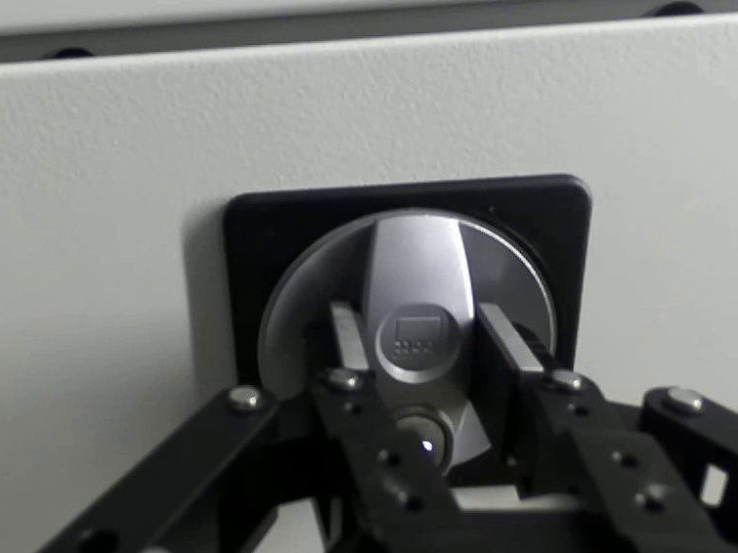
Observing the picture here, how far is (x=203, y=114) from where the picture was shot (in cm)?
14.5

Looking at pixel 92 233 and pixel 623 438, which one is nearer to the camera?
pixel 623 438

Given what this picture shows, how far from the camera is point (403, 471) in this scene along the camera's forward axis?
9.5 centimetres

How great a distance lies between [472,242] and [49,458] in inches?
4.86

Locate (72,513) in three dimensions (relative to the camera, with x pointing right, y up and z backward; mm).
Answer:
(-82, -66, -178)

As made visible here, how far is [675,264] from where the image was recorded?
0.17 meters

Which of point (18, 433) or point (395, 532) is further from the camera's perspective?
point (18, 433)

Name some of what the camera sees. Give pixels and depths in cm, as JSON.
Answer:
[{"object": "square black plate", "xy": [270, 228], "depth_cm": 15.4}]

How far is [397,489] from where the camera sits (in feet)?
0.30

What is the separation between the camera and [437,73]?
0.489 ft

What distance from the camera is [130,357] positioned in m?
0.16

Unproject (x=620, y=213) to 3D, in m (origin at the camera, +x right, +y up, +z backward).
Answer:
(0.059, 0.015, -0.167)

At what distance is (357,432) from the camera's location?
0.347 feet

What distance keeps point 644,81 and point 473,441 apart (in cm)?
9.2

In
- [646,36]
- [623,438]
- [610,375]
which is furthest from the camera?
[610,375]

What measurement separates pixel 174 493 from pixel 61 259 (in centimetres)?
8.3

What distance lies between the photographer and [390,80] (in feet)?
0.49

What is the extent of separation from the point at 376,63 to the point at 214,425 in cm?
8.5
